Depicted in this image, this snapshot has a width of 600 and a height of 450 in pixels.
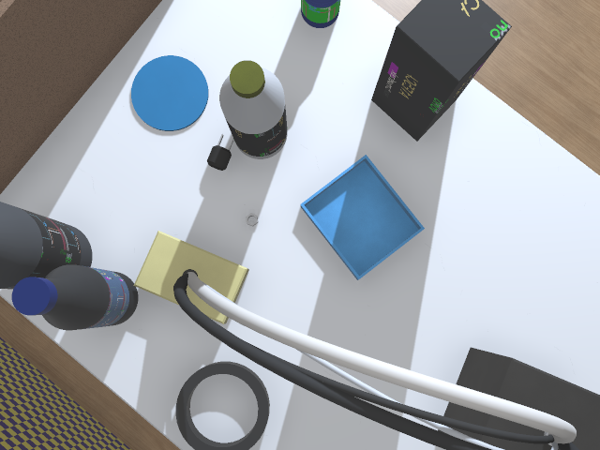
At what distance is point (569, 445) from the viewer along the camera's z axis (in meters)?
0.57

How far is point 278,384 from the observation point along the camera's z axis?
2.501 ft

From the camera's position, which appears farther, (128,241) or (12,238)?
(128,241)

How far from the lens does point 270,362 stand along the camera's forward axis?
54.2cm

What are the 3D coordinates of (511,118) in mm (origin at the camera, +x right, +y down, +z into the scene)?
(242, -122, 795)

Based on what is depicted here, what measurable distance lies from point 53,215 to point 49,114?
0.11 m

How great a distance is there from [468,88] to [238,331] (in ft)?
1.25

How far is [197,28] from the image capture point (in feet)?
2.65

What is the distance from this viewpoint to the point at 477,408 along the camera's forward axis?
484 millimetres

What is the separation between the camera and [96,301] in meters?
0.63

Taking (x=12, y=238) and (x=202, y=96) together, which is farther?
(x=202, y=96)

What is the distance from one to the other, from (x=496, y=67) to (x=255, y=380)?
0.97 meters

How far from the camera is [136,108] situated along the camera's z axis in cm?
79.4

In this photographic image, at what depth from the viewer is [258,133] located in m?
0.67

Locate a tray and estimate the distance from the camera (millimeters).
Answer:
[362,217], 780 millimeters

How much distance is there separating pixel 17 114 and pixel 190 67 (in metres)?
0.20

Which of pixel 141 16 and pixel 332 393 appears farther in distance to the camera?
pixel 141 16

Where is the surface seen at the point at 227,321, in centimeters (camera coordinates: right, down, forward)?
(-8.0, 10.6, 77.0)

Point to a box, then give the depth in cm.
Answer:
[435, 60], 58.2 cm
